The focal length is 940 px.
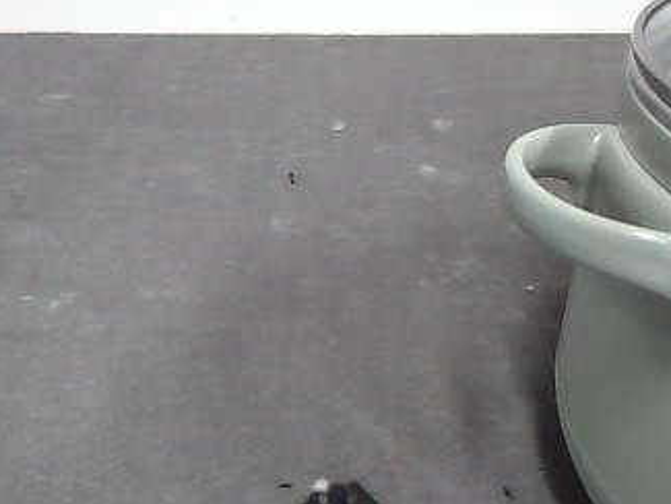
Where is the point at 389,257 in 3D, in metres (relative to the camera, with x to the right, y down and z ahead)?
(0.025, 0.002, 0.440)

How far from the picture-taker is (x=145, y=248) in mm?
442

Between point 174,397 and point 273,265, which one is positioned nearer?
point 174,397

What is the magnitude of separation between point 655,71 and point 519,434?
14.2 centimetres

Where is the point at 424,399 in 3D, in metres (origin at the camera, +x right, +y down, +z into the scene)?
(0.033, 0.055, 0.346)

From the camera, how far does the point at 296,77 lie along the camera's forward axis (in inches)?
26.17

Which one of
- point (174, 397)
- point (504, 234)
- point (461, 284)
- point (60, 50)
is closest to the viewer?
point (174, 397)

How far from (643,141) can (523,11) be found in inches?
21.59

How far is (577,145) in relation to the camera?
0.250 m

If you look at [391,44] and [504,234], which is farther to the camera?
[391,44]

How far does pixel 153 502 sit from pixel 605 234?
0.564ft

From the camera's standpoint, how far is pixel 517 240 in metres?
0.456

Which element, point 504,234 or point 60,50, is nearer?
point 504,234

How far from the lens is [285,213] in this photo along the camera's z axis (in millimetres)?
478

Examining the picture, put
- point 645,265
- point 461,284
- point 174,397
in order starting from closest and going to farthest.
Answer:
1. point 645,265
2. point 174,397
3. point 461,284

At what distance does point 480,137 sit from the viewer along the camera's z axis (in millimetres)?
572

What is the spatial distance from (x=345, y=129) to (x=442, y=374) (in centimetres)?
25.4

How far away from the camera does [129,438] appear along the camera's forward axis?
12.70 inches

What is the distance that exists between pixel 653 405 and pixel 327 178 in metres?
0.306

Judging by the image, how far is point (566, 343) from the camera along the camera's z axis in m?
0.292

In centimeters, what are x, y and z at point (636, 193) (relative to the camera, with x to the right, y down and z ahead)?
(7.2, -1.4, 22.7)

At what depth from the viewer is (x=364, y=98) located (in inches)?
24.72

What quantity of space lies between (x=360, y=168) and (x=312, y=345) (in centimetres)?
17.7
